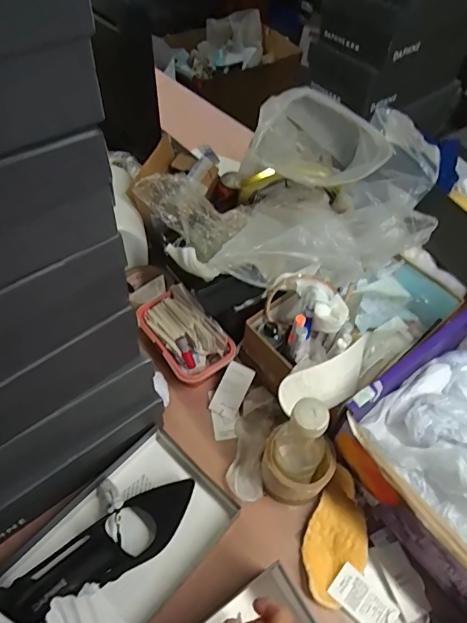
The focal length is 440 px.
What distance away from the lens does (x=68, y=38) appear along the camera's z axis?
0.24 meters

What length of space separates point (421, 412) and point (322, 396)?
0.395ft

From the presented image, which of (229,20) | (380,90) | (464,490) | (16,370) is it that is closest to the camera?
(16,370)

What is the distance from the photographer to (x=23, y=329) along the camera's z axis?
13.86 inches

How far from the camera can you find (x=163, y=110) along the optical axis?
3.646ft

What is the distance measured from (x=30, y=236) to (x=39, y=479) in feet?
1.10

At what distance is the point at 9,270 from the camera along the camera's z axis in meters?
0.32

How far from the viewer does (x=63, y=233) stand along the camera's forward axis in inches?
12.84

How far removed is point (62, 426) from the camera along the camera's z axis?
0.49 metres

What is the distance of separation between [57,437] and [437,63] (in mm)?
915

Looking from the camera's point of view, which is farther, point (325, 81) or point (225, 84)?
point (225, 84)

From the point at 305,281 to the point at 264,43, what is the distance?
1.83 metres

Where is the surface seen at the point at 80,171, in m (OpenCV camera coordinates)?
(-0.103, -0.094, 0.295)

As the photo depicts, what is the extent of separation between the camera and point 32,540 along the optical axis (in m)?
0.54

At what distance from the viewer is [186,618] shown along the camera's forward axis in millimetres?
511

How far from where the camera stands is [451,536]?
451mm

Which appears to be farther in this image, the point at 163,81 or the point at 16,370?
the point at 163,81

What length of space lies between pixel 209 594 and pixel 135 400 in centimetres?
24.7

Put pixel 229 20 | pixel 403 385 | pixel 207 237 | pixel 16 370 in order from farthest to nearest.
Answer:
pixel 229 20
pixel 207 237
pixel 403 385
pixel 16 370

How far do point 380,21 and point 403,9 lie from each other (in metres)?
0.04

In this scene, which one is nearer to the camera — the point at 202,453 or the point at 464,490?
the point at 464,490

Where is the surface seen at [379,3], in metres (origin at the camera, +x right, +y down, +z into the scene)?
(0.237, -0.501, 0.717)

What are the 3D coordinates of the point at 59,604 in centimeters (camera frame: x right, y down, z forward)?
(-13.2, 22.3, 33.5)
